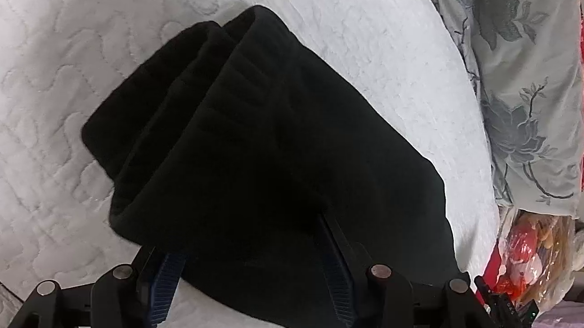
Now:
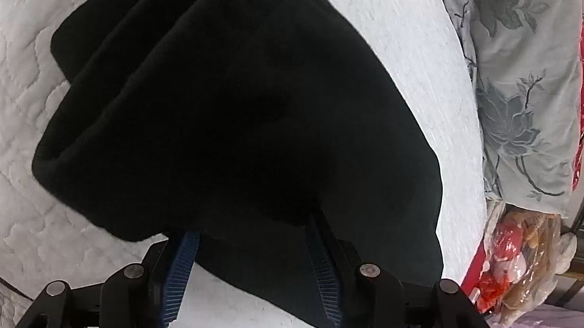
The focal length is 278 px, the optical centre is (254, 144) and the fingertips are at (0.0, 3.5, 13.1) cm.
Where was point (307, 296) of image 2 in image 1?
[318, 314]
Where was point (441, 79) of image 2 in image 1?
[442, 103]
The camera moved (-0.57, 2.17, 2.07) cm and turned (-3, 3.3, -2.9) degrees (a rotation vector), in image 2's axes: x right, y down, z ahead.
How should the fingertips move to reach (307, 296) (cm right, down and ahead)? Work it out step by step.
Match in image 1: (318, 314)
Lens distortion: too large to triangulate
Estimated depth ≈ 15.6 cm
Right of the camera ≈ 3.3 cm
Down from the camera ≈ 9.7 cm
Offset = (right, down, depth) - fingertips = (3.3, 9.7, 15.6) - (0.0, 3.5, 13.1) = (3.3, 6.2, 2.5) cm
Would the fingertips close on that exact spot? no
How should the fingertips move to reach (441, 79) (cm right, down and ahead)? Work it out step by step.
Match in image 1: (442, 103)
Lens distortion: too large to triangulate
Estimated depth ≈ 25.1 cm
Right of the camera ≈ 20.7 cm
Down from the camera ≈ -7.2 cm
Offset = (right, down, depth) - fingertips = (20.7, -7.2, 25.1) - (0.0, 3.5, 13.1) = (20.7, -10.7, 12.0) cm
Would the fingertips close on that exact spot? no
